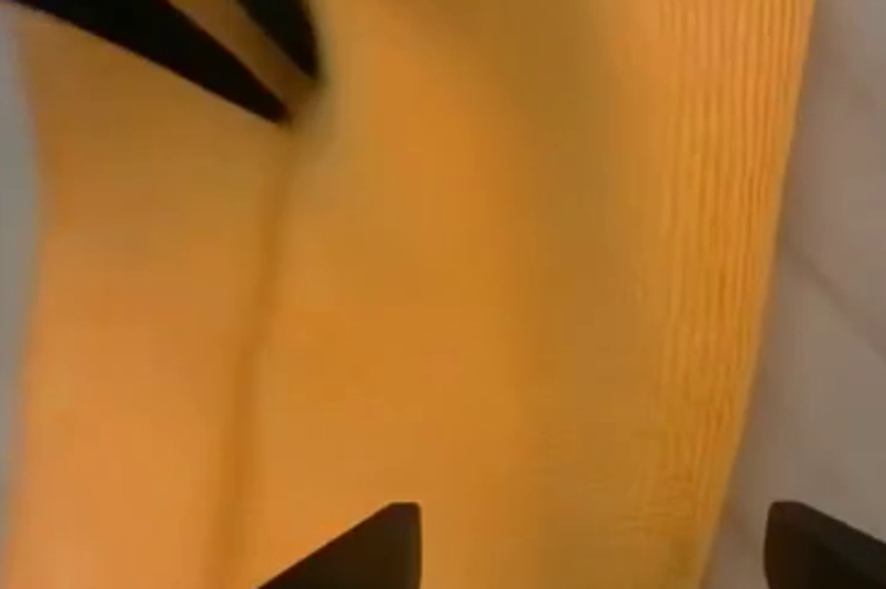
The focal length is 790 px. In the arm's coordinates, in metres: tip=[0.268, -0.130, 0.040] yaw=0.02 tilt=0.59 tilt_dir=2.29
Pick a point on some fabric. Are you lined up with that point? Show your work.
Fabric: pixel (406, 298)
Going straight down, the gripper lands at: (674, 515)
Error right in the picture ~ -0.057 m
Error up in the picture ~ 0.045 m
Picture right, in the arm's axes = (cos(yaw), sin(yaw)) = (cos(0.02), sin(0.02)) = (1.000, 0.020)
Picture up, in the arm's axes = (-sin(yaw), cos(yaw)) = (-0.020, 1.000)
Move = error right * picture right + error up * picture up = -0.057 * (1.000, 0.020) + 0.045 * (-0.020, 1.000) = (-0.058, 0.044) m
Goal = tip + move = (0.268, -0.130) + (-0.058, 0.044) = (0.210, -0.086) m
Distance to move = sqrt((-0.058)**2 + 0.044**2) = 0.073 m
Lined up (within 0.02 m)? 0.073 >= 0.02, so no
